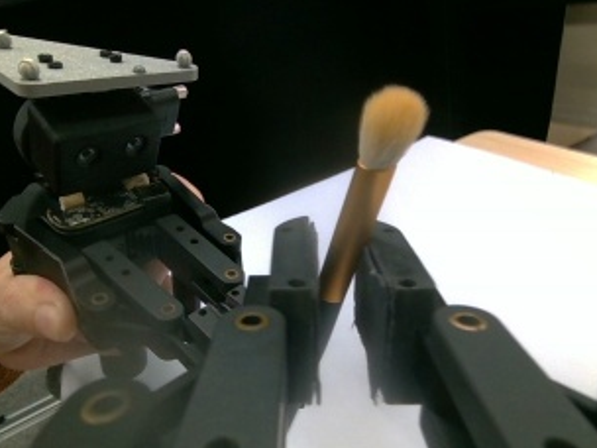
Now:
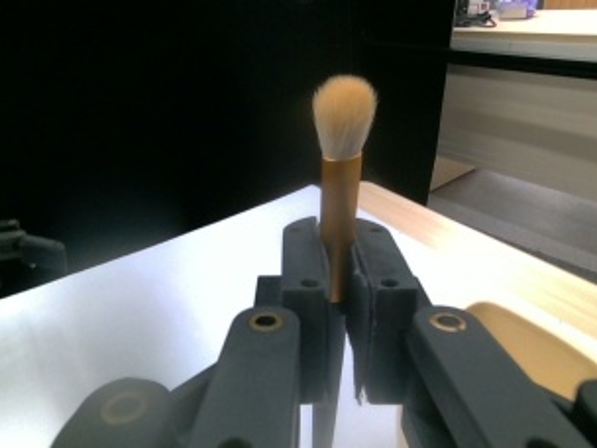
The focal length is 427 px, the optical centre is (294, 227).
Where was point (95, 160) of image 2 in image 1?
[192, 140]
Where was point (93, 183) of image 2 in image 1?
[190, 164]
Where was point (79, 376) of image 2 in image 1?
hidden
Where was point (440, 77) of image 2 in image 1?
[559, 25]
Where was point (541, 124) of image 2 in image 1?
out of view
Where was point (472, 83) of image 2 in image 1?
[596, 32]
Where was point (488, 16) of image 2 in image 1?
out of view
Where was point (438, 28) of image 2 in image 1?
out of view
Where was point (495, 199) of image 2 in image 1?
out of view
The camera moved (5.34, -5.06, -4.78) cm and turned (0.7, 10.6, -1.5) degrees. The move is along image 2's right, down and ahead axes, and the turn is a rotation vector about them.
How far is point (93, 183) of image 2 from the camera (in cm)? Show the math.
Same point in image 1: (190, 164)
Lens distortion: small
With the camera's turn undone = (190, 164) rotated by (-0.7, -10.6, 1.5) degrees = (103, 161)
Parallax in y = 161 − 183 = -22 px
Pixels from centre = 161 − 227 = -66 px
Depth = (focal length × move down − pixels from centre × move ahead) / parallax = (427 × (-5.06) − (-66) × (-4.78)) / (-22) = (-2160.62 − 315.48) / (-22) = -2476.1 / (-22) = 112.5 cm
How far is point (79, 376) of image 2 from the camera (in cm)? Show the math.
Same point in image 1: hidden, so can't triangulate
Depth by eye ≈ 38.0 cm
